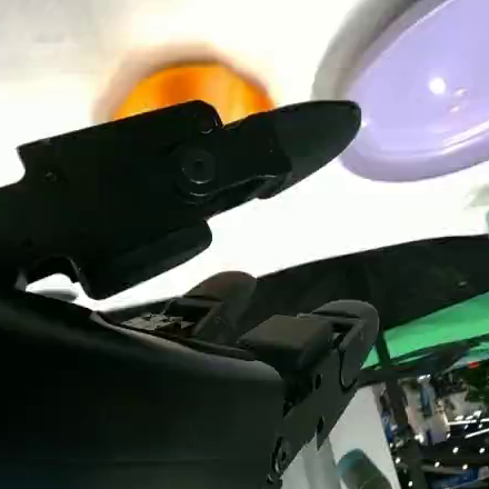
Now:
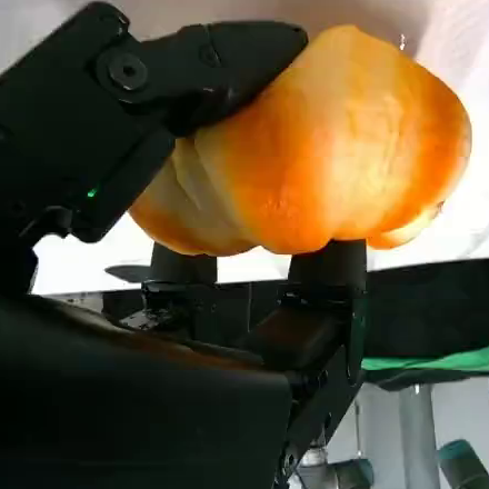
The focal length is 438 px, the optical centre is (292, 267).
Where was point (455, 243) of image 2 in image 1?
[311, 239]
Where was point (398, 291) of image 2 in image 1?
[280, 307]
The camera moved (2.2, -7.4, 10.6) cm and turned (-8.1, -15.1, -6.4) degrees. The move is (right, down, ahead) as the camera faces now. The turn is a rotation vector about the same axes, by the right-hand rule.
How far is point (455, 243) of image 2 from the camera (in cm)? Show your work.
Match in image 1: (311, 239)
Lens distortion: small
Corrected for the turn = (311, 239) rotated by (8.1, 15.1, 6.4) degrees = (439, 182)
Shift in y = 182 - 243 = -61 px
Pixels from centre = 182 - 267 = -85 px
Depth = (focal length × move down - pixels from centre × move ahead) / shift = (438 × (-7.4) - (-85) × 10.6) / (-61) = (-3241.2 - (-901)) / (-61) = -2340.2 / (-61) = 38.4 cm
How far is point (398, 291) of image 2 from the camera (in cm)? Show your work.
Match in image 1: (280, 307)
Lens distortion: small
Corrected for the turn = (280, 307) rotated by (8.1, 15.1, 6.4) degrees = (396, 250)
Shift in y = 250 - 291 = -41 px
Pixels from centre = 250 - 267 = -17 px
Depth = (focal length × move down - pixels from centre × move ahead) / shift = (438 × (-7.4) - (-17) × 10.6) / (-41) = (-3241.2 - (-180.2)) / (-41) = -3061 / (-41) = 74.7 cm
